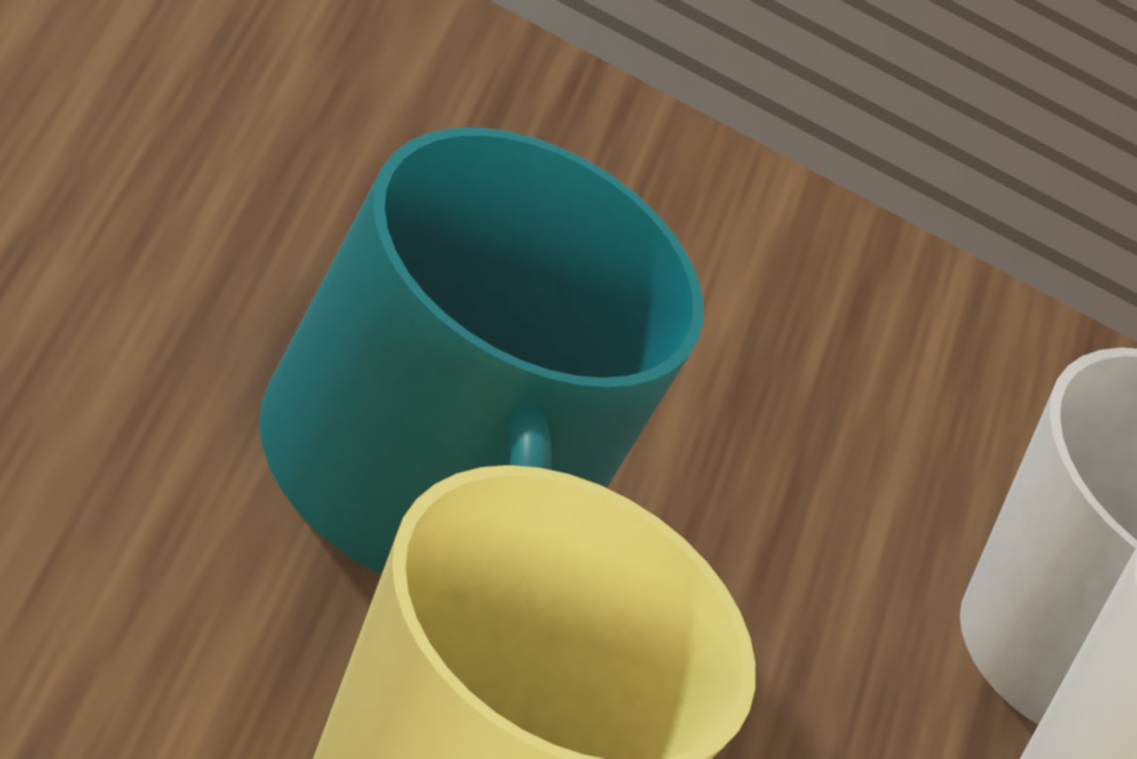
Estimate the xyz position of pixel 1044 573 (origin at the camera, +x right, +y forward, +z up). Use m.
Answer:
(0.125, 0.999, -0.051)

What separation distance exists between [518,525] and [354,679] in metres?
0.056

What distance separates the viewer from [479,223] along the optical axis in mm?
995

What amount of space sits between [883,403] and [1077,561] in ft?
0.410

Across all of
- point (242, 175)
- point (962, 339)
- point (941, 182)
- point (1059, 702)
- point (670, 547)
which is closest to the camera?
point (670, 547)

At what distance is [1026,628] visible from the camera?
101.2 cm

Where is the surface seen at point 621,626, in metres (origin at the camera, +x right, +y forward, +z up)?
(0.012, 0.869, -0.056)

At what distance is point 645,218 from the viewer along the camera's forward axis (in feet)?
3.210

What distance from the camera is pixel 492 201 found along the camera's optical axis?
3.249ft

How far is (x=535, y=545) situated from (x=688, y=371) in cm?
21.5

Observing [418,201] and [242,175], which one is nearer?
[418,201]

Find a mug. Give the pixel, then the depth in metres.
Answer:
[514, 284], 1.008 metres

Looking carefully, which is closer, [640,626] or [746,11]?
[640,626]

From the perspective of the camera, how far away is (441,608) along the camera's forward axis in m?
0.868

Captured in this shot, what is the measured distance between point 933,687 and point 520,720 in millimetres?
170

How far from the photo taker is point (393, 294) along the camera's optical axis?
92.2 centimetres

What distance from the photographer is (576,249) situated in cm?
99.5

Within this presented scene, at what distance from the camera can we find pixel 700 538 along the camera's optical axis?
102.3 cm
